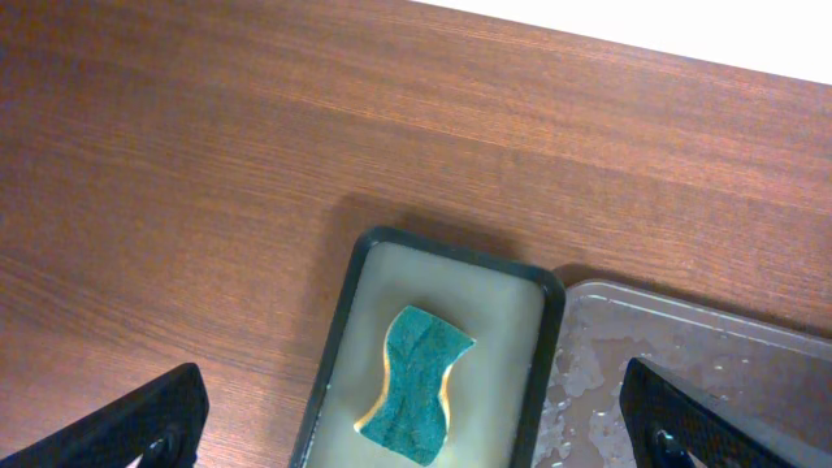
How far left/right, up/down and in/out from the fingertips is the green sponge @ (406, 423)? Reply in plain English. Should be 0.009 meters left, 0.221 meters down and 0.173 meters forward.
